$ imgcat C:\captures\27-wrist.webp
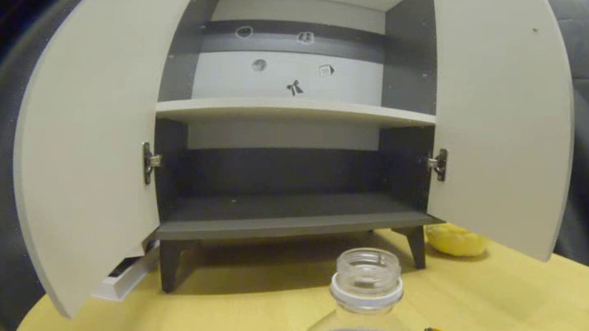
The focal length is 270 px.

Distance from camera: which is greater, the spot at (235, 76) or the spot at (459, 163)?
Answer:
The spot at (235, 76) is further away.
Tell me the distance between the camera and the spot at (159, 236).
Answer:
The spot at (159, 236) sits about 34.8 centimeters away.
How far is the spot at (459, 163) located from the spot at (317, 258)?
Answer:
34.6 centimeters
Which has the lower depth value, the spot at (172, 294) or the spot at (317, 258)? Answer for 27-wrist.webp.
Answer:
It looks like the spot at (172, 294) is nearer.
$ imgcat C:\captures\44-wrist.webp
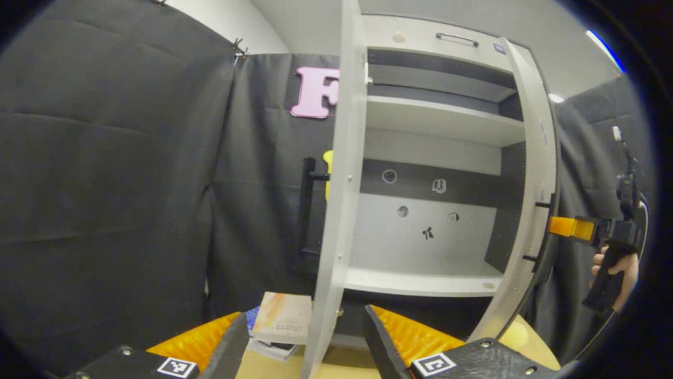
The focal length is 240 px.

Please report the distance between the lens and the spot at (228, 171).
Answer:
It's about 99.7 centimeters away.
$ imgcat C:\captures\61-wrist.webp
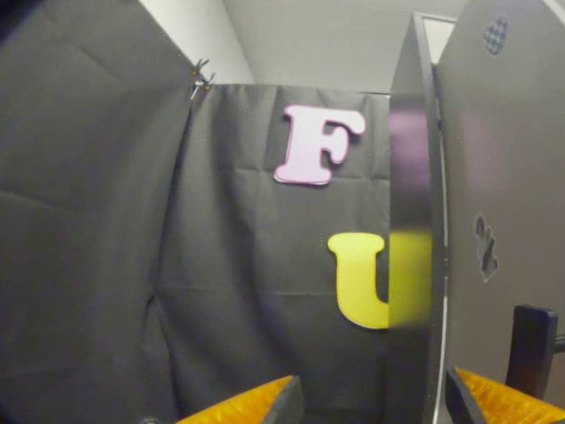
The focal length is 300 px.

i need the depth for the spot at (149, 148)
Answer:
It's roughly 80.3 centimeters from the lens.
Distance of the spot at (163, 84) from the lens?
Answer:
84.8 centimeters.
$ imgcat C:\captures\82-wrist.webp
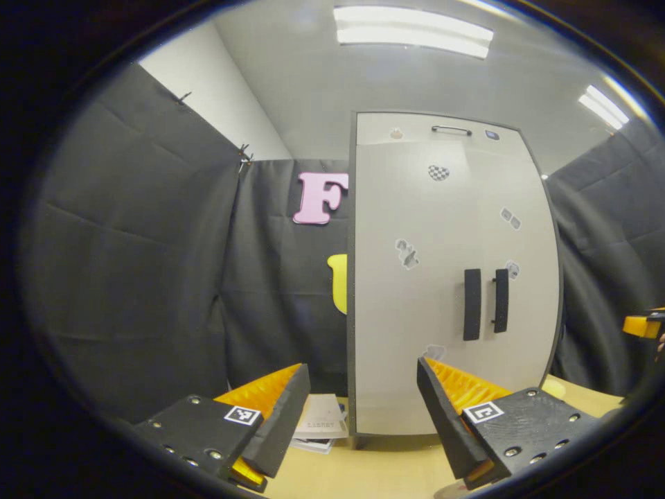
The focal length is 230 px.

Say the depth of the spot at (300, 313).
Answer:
That's 92.9 centimeters.
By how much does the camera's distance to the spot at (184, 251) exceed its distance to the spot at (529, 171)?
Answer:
The gap is 34.4 centimeters.
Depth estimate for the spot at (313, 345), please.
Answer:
89.2 centimeters.
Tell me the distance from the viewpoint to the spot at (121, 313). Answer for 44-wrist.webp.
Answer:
The camera is 45.9 centimeters from the spot at (121, 313).
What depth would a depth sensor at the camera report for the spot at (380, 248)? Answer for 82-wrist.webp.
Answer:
44.3 centimeters.
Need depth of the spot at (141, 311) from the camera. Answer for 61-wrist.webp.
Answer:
About 68.8 centimeters from the camera.
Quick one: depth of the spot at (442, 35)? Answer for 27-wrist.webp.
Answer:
I'd estimate 41.9 centimeters.
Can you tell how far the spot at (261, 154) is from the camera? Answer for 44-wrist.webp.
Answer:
101.9 centimeters.
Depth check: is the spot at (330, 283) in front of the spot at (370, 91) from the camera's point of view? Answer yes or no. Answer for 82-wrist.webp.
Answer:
yes
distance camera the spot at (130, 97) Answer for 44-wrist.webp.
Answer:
Estimated at 52.3 centimeters.
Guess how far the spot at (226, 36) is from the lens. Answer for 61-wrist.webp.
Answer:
Maybe 162.6 centimeters.
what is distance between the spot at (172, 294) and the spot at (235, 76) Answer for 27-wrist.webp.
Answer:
About 55.2 centimeters.
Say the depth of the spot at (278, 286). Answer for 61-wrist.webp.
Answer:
It's roughly 80.6 centimeters from the lens.
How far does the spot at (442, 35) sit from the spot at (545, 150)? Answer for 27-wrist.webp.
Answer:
Straight line: 35.0 centimeters.
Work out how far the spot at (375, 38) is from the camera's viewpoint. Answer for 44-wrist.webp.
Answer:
47.4 centimeters from the camera.
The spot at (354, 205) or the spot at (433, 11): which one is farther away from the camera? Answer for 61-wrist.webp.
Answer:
It would be the spot at (433, 11).
